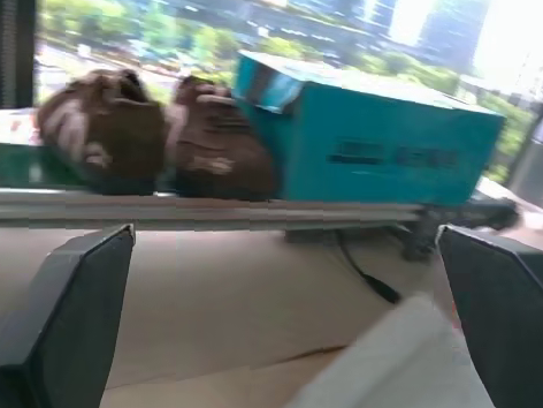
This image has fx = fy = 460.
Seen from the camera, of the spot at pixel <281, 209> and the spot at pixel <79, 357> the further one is the spot at pixel <281, 209>.
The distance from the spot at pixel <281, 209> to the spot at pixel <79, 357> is 30.1 centimetres.
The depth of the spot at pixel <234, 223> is 35.2 centimetres.
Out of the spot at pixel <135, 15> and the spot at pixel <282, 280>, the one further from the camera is the spot at pixel <135, 15>.
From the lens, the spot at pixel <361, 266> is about 44.0 centimetres away.
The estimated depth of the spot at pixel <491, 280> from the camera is 8.6 centimetres.
